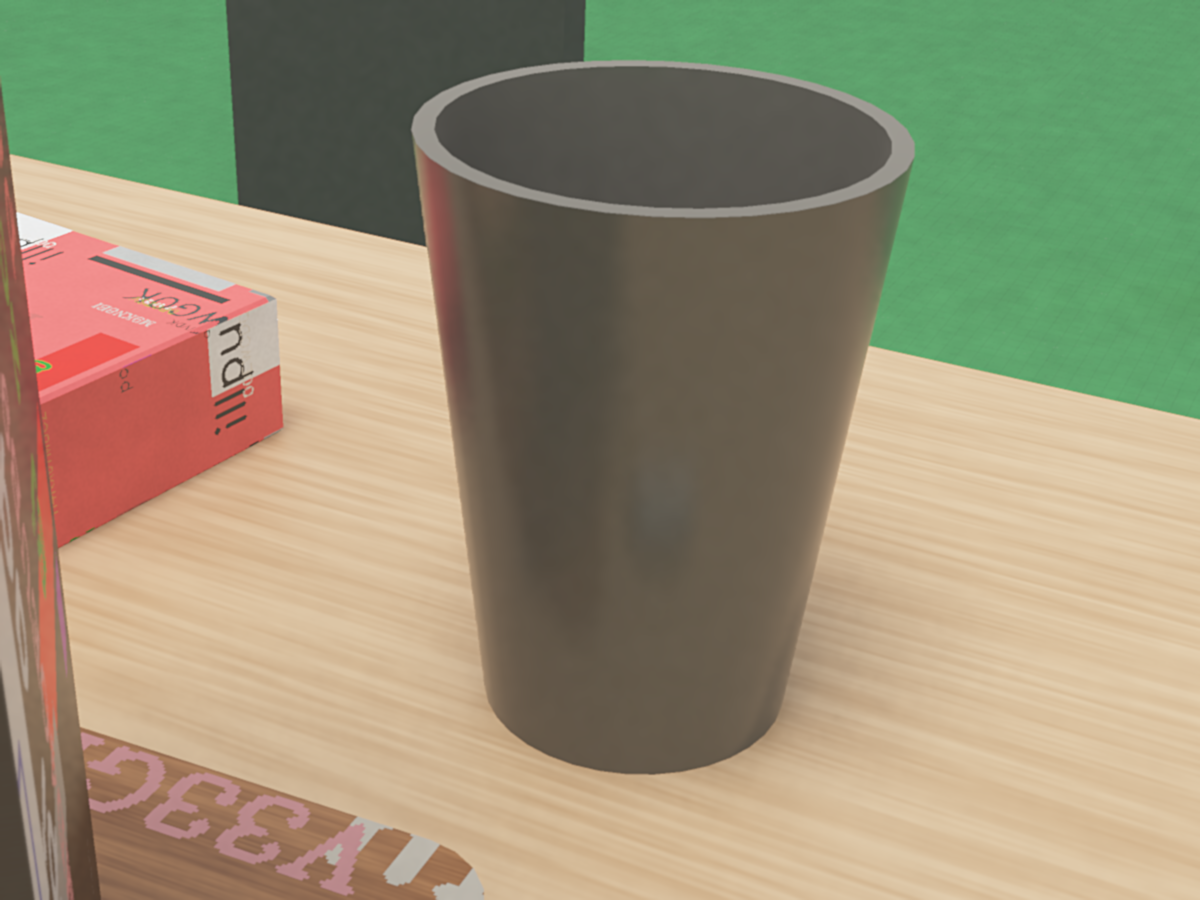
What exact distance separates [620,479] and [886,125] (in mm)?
63

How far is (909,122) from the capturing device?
128.19 inches

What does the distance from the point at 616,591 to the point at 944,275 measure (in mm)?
2426

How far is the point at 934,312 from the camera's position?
248.2 centimetres

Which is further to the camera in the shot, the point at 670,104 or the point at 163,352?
the point at 163,352

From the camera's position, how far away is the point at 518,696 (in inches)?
10.48

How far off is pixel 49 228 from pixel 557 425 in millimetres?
179

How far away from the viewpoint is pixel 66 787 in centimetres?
17.5

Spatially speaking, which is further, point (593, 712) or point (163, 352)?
point (163, 352)

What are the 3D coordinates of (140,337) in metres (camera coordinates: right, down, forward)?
(-0.083, -0.020, 0.324)

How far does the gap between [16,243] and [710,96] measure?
12.0 centimetres

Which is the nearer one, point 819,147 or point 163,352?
point 819,147

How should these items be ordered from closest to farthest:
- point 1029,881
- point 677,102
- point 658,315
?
point 658,315
point 1029,881
point 677,102

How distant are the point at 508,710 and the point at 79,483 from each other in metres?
0.10

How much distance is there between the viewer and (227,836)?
0.25 meters

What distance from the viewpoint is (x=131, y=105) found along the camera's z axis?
3.18 m

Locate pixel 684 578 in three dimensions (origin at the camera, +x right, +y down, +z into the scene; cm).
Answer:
(1.2, 1.7, 24.5)

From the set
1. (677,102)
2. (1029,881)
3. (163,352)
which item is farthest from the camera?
(163,352)

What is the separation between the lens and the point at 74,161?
2911 millimetres

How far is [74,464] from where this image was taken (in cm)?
31.1

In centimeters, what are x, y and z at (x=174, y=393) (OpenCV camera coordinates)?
(-7.7, -1.0, 32.7)

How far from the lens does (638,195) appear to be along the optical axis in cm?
27.8
